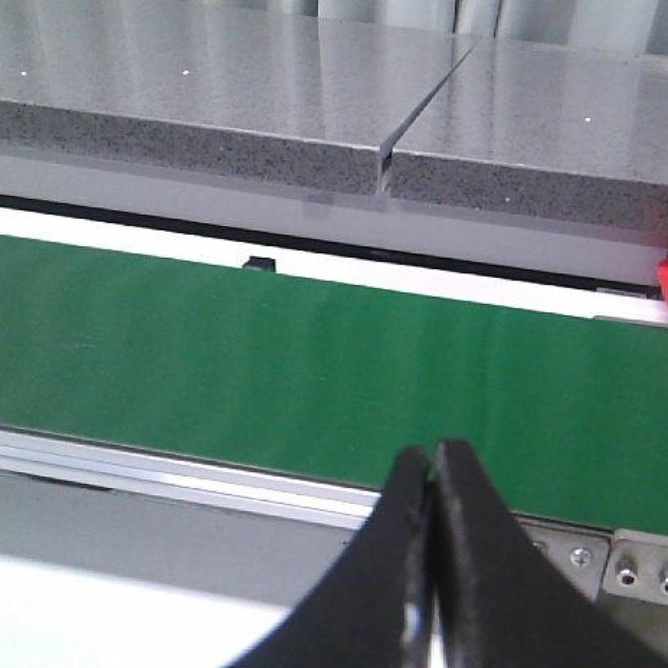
lateral gap from the fingertips to the green conveyor belt - right by 69 millimeters
the green conveyor belt approach depth from the fingertips - 165 millimeters
